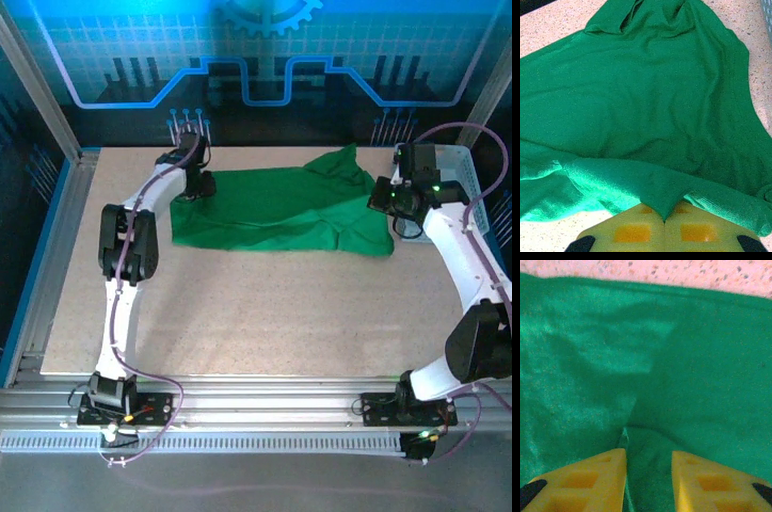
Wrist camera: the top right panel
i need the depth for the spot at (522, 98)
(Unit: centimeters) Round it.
41 cm
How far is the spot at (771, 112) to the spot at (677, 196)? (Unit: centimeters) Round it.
23 cm
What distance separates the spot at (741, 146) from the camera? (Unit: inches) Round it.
11 in
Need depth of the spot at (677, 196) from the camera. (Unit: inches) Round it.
3 in
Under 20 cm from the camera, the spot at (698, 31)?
No
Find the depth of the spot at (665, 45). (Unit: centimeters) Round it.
33 cm
